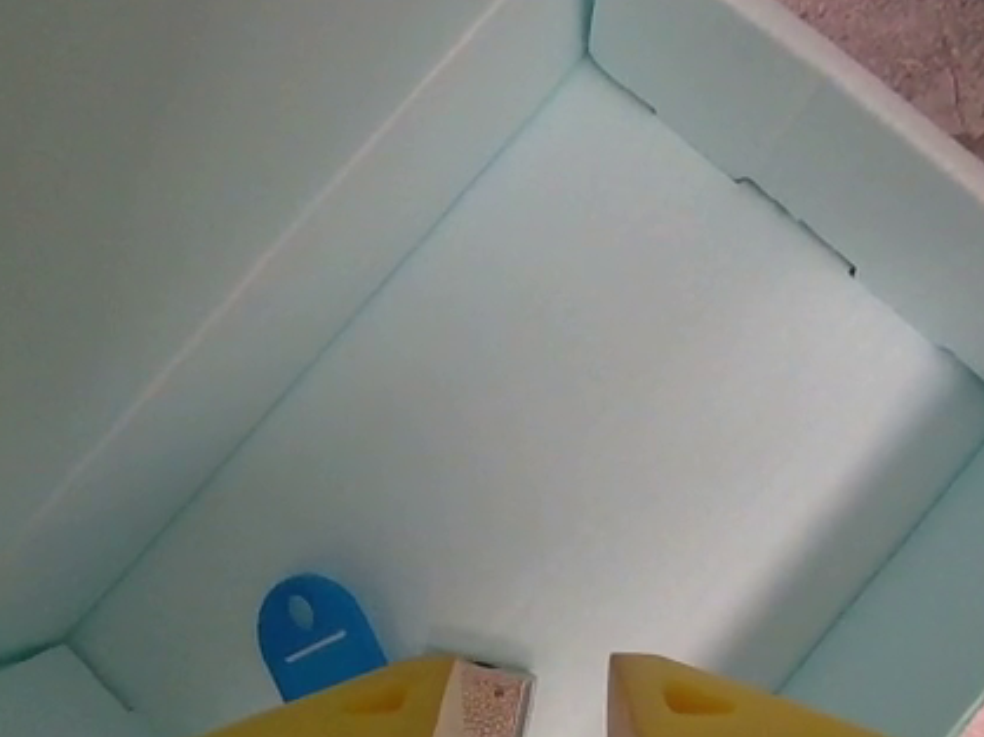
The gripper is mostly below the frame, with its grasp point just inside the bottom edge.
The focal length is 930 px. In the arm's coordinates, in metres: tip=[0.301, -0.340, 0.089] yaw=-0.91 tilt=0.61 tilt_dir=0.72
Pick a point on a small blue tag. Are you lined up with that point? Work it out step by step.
Small blue tag: at (314, 634)
Where the gripper would land if lowered straight down: (545, 628)
Gap right in the picture ≈ -0.038 m
Gap up in the picture ≈ -0.001 m
Picture right, in the arm's axes = (cos(yaw), sin(yaw)) = (cos(-0.91), sin(-0.91)) = (0.614, -0.790)
Picture up, in the arm's axes = (-sin(yaw), cos(yaw)) = (0.790, 0.614)
Move = gap right × picture right + gap up × picture up = -0.038 × (0.614, -0.790) + (-0.001) × (0.790, 0.614) = (-0.024, 0.029) m
New position = tip + move = (0.301, -0.340) + (-0.024, 0.029) = (0.277, -0.311) m
Length of the move = √((-0.024)² + 0.029²) = 0.038 m
Lined up (within 0.02 m)? 0.038 ≥ 0.02, so no
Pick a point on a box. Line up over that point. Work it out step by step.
Box: at (697, 363)
Where the gripper would land if lowered straight down: (545, 628)
Gap right in the picture ≈ 0.027 m
Gap up in the picture ≈ 0.046 m
Picture right, in the arm's axes = (cos(yaw), sin(yaw)) = (cos(-0.91), sin(-0.91)) = (0.614, -0.790)
Picture up, in the arm's axes = (-sin(yaw), cos(yaw)) = (0.790, 0.614)
Move = gap right × picture right + gap up × picture up = 0.027 × (0.614, -0.790) + 0.046 × (0.790, 0.614) = (0.053, 0.007) m
New position = tip + move = (0.301, -0.340) + (0.053, 0.007) = (0.354, -0.333) m
Length of the move = √(0.053² + 0.007²) = 0.053 m
Lined up to begin with (within 0.02 m)? 0.053 ≥ 0.02, so no
